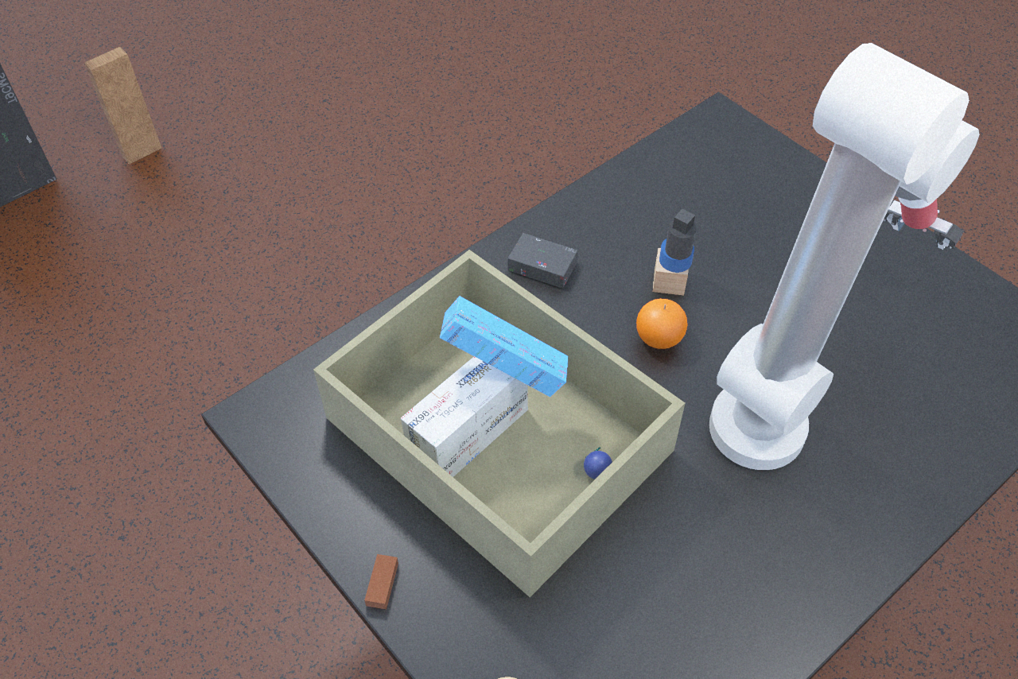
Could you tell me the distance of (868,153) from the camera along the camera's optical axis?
103.3cm

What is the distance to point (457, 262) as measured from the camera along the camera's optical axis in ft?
4.897

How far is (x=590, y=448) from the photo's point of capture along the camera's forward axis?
1435 millimetres

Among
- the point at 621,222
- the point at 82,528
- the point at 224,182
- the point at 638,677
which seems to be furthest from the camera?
the point at 224,182

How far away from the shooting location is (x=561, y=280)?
5.261 feet

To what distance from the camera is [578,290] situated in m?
1.616

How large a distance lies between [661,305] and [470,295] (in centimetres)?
29.1

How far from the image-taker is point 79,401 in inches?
91.96

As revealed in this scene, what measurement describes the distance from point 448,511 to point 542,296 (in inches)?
16.70

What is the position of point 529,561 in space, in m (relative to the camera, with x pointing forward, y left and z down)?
(1.224, -0.024, 0.267)

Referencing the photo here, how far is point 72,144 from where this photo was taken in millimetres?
2869

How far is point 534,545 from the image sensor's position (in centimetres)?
121.7

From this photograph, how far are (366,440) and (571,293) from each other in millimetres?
420

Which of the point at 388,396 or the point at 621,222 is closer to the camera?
the point at 388,396

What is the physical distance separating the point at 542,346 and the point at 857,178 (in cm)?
47.9

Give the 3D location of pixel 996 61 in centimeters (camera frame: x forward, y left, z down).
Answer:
(306.9, -146.9, -83.8)

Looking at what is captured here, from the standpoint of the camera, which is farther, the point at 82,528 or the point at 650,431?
the point at 82,528

